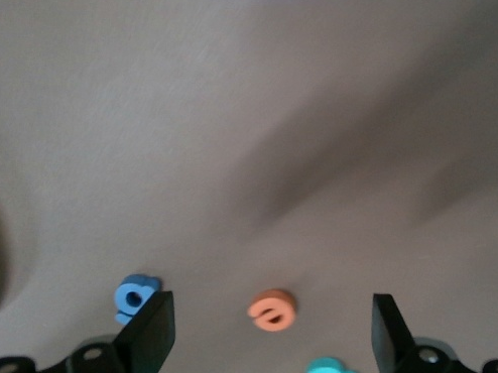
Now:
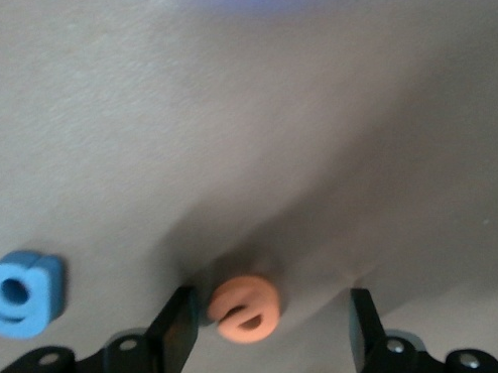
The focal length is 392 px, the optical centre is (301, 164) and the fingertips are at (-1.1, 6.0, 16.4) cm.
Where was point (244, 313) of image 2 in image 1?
[272, 313]
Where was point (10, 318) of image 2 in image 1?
[129, 314]
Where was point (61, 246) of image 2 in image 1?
[160, 271]
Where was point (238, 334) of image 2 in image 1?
[267, 326]
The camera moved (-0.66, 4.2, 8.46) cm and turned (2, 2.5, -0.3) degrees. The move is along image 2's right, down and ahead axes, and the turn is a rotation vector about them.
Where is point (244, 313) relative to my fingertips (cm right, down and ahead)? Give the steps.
Match in image 1: (272, 313)
Lens distortion: small
With the camera's turn undone = (272, 313) rotated by (-2, -2.5, 0.3) degrees = (253, 329)
Parallax in y = 329 - 313 = 16 px
Pixels from centre = 329 - 164 = 165 px
Depth = (focal length × move down - pixels from centre × move ahead) / parallax = (392 × 4.2 - 165 × 8.46) / 16 = (1646.4 - 1395.9) / 16 = 250.5 / 16 = 15.7 cm
Right of the camera = (x - centre x) × depth / focal length = (244 - 301) × 15.7 / 392 = -2.3 cm
Down from the camera = (y - centre y) × depth / focal length = (313 - 164) × 15.7 / 392 = 6.0 cm
Offset = (right, down, depth) - fingertips = (-2.3, 6.0, 15.7) - (-1.1, 6.0, 16.4) = (-1.2, 0.0, -0.7) cm
Between the fingers? yes
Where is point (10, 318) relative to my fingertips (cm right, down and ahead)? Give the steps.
Match in image 1: (129, 314)
Lens distortion: small
With the camera's turn undone = (129, 314) rotated by (-2, -2.5, 0.3) degrees = (105, 332)
Parallax in x = 105 - 10 = 95 px
Pixels from centre = 105 - 301 = -196 px
Depth = (focal length × move right - pixels from centre × move ahead) / parallax = (392 × (-0.66) - (-196) × 8.46) / 95 = (-258.72 - (-1658.16)) / 95 = 1399.44 / 95 = 14.7 cm
Right of the camera ≈ -11.1 cm
Down from the camera ≈ 5.8 cm
Offset = (right, down, depth) - fingertips = (-11.1, 5.8, 14.7) - (-1.1, 6.0, 16.4) = (-10.0, -0.2, -1.7) cm
Between the fingers? no
